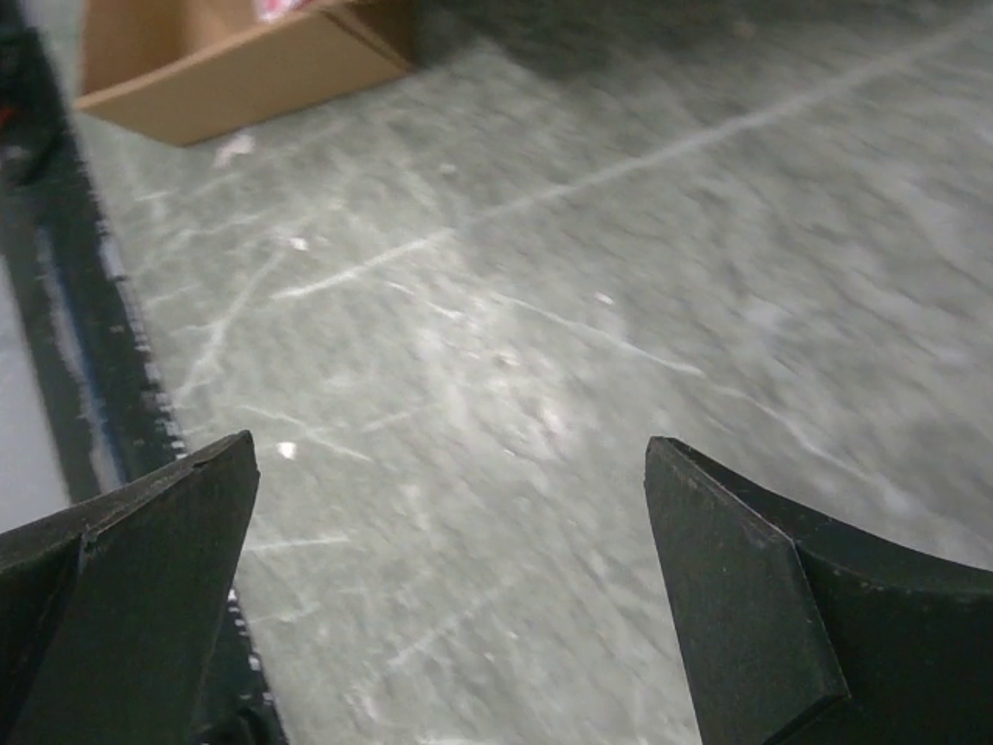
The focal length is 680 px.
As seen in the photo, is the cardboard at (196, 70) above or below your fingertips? above
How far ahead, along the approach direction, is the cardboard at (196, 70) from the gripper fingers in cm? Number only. 22.6
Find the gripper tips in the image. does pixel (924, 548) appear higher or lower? lower
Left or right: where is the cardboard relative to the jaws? left
